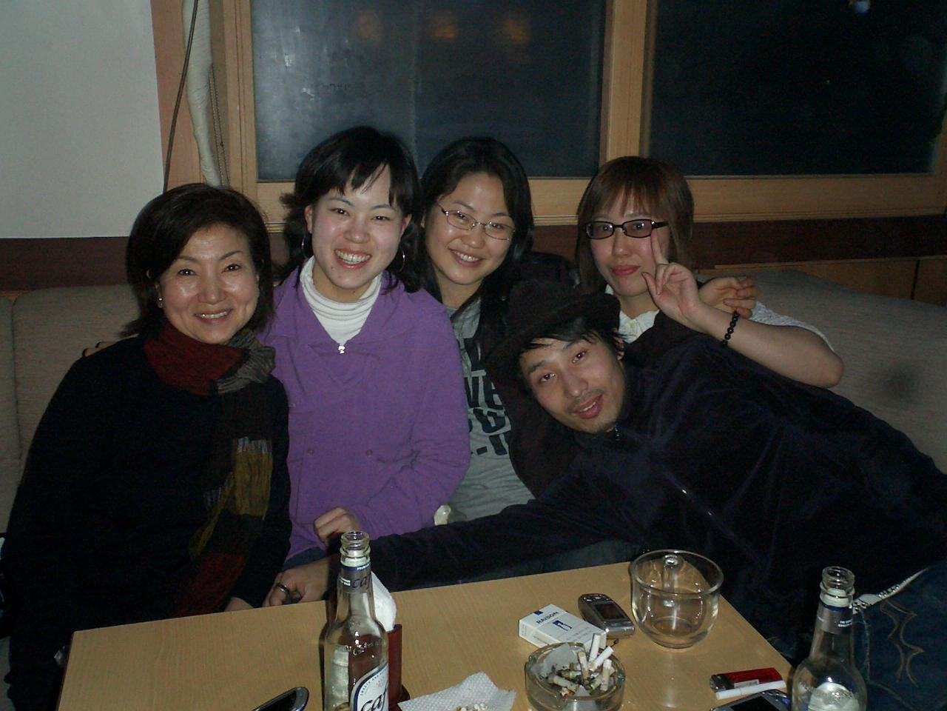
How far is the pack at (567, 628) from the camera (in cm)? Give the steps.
Edges: (519, 636), (604, 631)
Actual size ≈ 10.2 cm
Size in pixels = sqrt((604 - 519)^2 + (636 - 631)^2) = 85 px
Focal length ≈ 1010 px
Distance from the camera = focal length * actual size / size in pixels = 1010 * 10.2 / 85 = 121.2 cm
